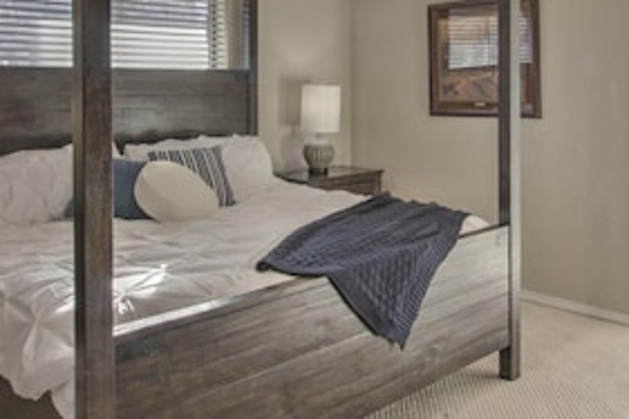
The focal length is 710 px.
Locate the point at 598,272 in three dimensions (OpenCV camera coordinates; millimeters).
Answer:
(1716, 374, 4182)

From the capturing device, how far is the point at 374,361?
8.95 feet

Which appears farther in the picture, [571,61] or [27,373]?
[571,61]

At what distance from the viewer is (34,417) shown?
2320mm

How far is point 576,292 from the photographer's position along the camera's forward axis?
4.32 meters

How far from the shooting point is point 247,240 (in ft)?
9.97

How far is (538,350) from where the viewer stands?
145 inches

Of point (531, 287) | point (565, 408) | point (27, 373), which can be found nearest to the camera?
point (27, 373)

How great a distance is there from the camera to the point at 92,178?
188 centimetres

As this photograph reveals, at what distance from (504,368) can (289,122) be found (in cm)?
247

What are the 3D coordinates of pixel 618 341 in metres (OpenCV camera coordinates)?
(1.65, 0.71, 3.77)

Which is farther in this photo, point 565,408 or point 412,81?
point 412,81

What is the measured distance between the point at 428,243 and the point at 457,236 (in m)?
0.24

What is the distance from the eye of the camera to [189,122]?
4525mm

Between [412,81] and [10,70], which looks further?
[412,81]

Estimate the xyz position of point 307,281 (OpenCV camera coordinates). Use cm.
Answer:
(-1, 24, 248)

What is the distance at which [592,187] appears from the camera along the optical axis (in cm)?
415

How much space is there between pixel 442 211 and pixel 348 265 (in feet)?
2.83

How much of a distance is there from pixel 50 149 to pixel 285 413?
2.19 metres

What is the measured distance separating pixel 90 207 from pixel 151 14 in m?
2.80

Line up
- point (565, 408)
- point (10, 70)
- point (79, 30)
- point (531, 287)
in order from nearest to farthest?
point (79, 30) → point (565, 408) → point (10, 70) → point (531, 287)

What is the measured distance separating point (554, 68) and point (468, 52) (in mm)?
638

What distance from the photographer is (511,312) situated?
10.9 ft
